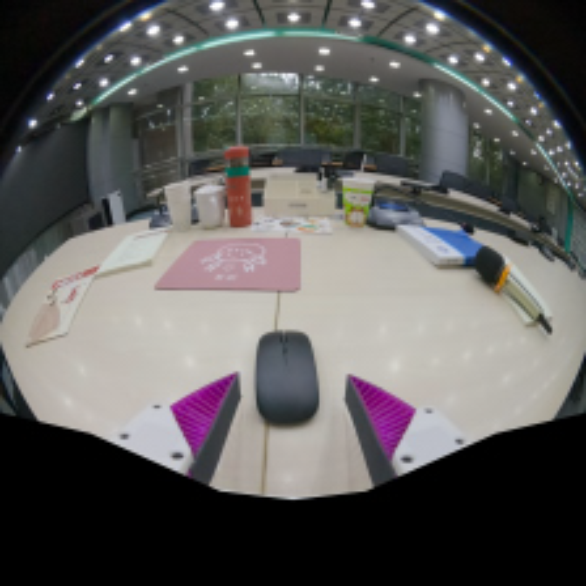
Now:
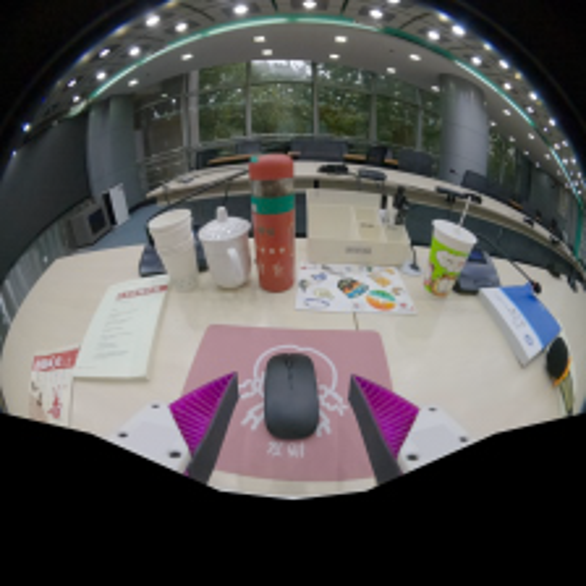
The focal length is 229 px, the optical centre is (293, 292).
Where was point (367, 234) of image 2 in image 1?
[305, 195]
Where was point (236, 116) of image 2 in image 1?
[228, 128]
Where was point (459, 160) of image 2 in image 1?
[438, 163]
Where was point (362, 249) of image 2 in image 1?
[300, 204]
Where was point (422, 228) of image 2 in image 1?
hidden
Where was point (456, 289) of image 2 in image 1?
[372, 224]
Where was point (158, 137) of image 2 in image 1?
[154, 146]
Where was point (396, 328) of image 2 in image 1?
[313, 238]
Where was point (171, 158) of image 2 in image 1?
[165, 167]
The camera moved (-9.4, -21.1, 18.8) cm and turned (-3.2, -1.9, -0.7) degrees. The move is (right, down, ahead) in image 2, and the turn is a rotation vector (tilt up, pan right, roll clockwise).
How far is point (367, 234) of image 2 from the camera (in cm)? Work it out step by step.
Same point in image 1: (305, 195)
Lens distortion: too large to triangulate
Depth by eye ≈ 44.9 cm
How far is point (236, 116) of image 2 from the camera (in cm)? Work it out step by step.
Same point in image 1: (228, 128)
Lens distortion: too large to triangulate
Depth by eye ≈ 358.5 cm
